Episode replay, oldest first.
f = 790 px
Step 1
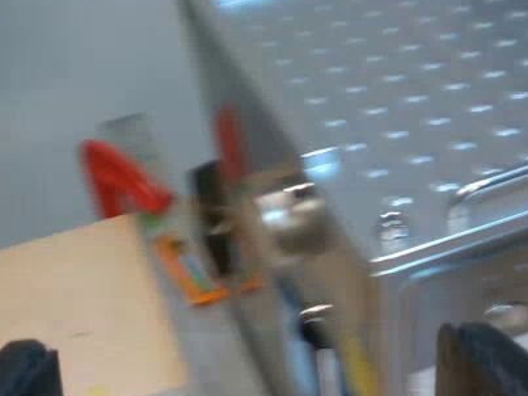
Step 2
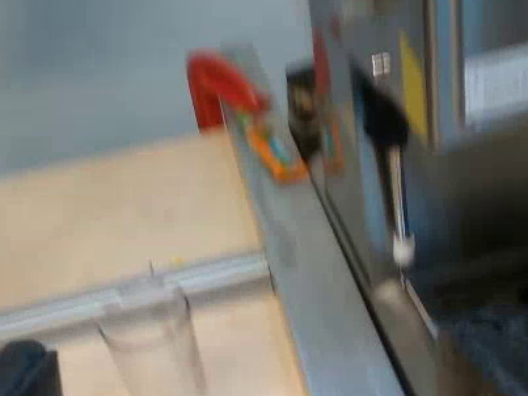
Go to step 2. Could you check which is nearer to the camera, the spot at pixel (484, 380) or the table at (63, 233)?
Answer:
the spot at pixel (484, 380)
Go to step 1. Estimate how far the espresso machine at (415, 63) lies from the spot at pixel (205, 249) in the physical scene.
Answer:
361 mm
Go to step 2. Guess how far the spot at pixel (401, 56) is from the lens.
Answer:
343 mm
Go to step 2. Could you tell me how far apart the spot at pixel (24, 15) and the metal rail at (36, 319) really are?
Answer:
787 mm
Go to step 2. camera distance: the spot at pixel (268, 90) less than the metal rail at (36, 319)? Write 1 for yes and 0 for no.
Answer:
0
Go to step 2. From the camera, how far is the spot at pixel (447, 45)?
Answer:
307 mm
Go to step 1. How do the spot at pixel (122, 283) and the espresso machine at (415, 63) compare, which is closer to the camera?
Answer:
the espresso machine at (415, 63)
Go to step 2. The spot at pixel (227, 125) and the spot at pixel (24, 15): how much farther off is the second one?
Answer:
448 mm
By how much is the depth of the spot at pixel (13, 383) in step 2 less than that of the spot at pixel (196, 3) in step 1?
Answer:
309 mm
